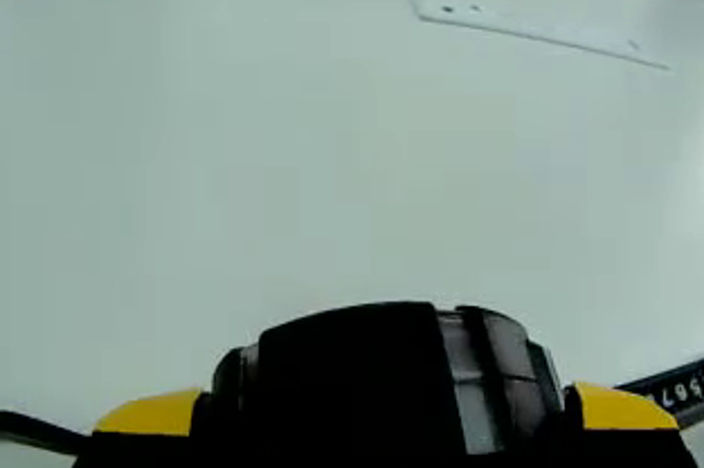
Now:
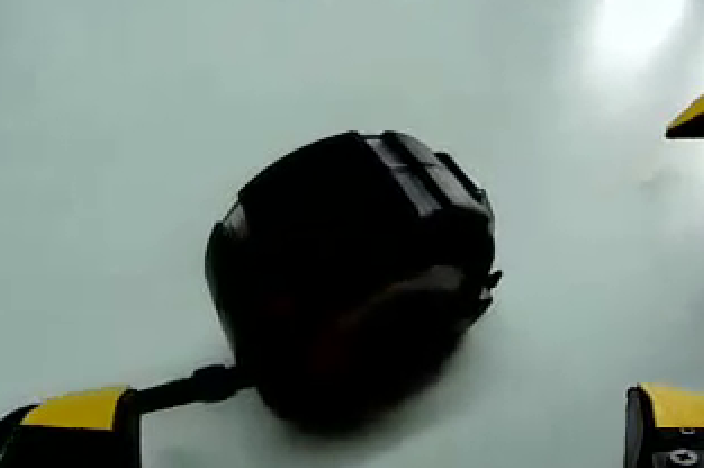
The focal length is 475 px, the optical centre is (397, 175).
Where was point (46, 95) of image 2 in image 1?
[154, 70]
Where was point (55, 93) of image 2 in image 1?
[164, 71]
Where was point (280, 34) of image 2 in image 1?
[422, 70]
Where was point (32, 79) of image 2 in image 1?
[147, 48]
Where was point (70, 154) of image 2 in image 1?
[155, 146]
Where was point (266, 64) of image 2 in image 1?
[397, 102]
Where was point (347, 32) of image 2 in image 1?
[496, 86]
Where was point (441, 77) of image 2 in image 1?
[583, 168]
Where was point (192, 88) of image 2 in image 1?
[307, 109]
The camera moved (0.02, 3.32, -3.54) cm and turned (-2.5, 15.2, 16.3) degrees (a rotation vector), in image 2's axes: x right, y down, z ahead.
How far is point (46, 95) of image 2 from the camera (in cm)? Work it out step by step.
Same point in image 1: (154, 70)
Lens distortion: too large to triangulate
Depth ≈ 26.3 cm
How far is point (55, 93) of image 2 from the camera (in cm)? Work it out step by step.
Same point in image 1: (164, 71)
Lens distortion: too large to triangulate
Depth ≈ 26.6 cm
